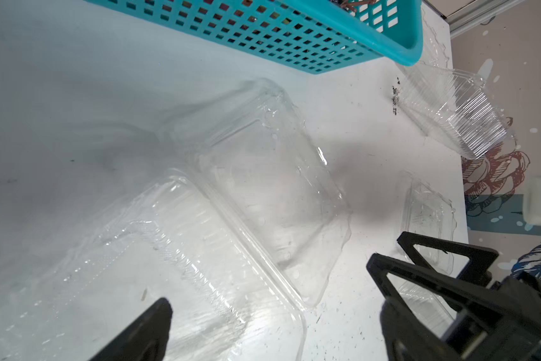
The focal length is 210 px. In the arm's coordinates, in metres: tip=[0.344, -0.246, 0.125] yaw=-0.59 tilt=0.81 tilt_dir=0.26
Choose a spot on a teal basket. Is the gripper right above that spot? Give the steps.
Teal basket: at (306, 35)
Going straight down, the gripper lands at: (203, 260)
Gap right in the picture ≈ 0.055 m
Gap up in the picture ≈ 0.172 m
Picture right, in the arm's axes = (cos(yaw), sin(yaw)) = (cos(-0.59), sin(-0.59)) = (0.831, -0.556)
Picture up, in the arm's axes = (-sin(yaw), cos(yaw)) = (0.556, 0.831)
Move = gap right × picture right + gap up × picture up = 0.055 × (0.831, -0.556) + 0.172 × (0.556, 0.831) = (0.141, 0.112) m
Target = tip + move = (0.344, -0.246) + (0.141, 0.112) = (0.485, -0.134) m
Length of the move = √(0.141² + 0.112²) = 0.180 m
Lined up (within 0.02 m)? 0.180 ≥ 0.02, so no
